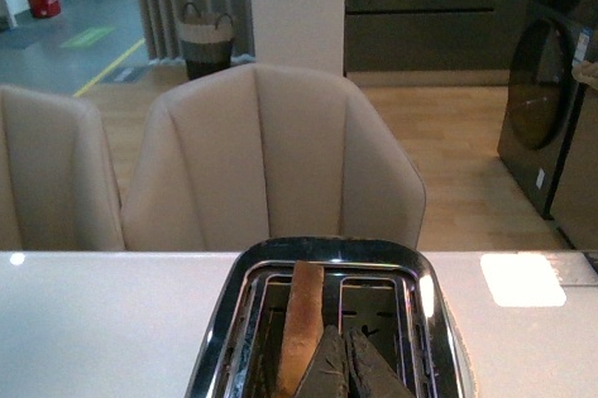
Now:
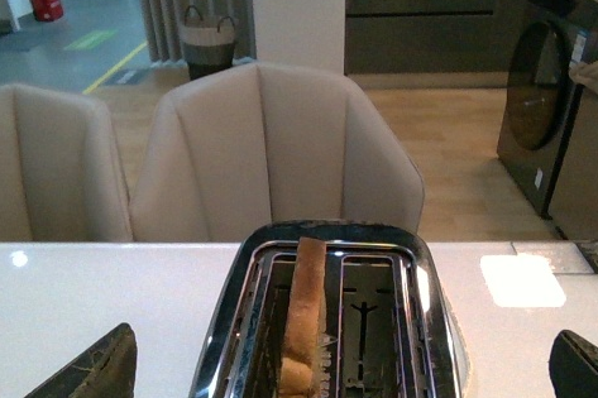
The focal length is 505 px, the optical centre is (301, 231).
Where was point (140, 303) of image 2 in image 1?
[129, 322]
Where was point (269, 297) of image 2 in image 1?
[263, 323]
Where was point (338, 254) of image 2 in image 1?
[336, 275]
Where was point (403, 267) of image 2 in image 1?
[407, 290]
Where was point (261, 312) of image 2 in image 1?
[253, 342]
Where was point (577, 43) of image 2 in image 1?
[580, 41]
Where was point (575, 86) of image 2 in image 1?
[578, 85]
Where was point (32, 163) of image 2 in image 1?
[21, 167]
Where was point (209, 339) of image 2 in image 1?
[196, 373]
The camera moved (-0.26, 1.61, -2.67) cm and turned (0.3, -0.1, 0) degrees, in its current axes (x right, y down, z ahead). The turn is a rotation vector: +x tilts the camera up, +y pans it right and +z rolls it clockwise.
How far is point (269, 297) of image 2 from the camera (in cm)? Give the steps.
Same point in image 1: (263, 323)
Lens distortion: small
Corrected for the turn = (263, 323) rotated by (-0.3, 0.1, 0) degrees = (264, 326)
Parallax in y = 326 - 297 = 29 px
Pixels from centre = 326 - 231 = 95 px
Depth = (focal length · move down - pixels from centre · move ahead) / parallax = (505 · 1.61 - 95 · (-2.67)) / 29 = (813.05 - (-253.65)) / 29 = 1066.7 / 29 = 36.8 cm
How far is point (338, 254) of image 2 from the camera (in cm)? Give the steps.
Same point in image 1: (336, 275)
Lens distortion: small
Corrected for the turn = (336, 275) rotated by (-0.3, 0.1, 0) degrees = (337, 278)
Parallax in y = 278 - 254 = 24 px
Pixels from centre = 278 - 231 = 47 px
Depth = (focal length · move down - pixels from centre · move ahead) / parallax = (505 · 1.61 - 47 · (-2.67)) / 24 = (813.05 - (-125.49)) / 24 = 938.54 / 24 = 39.1 cm
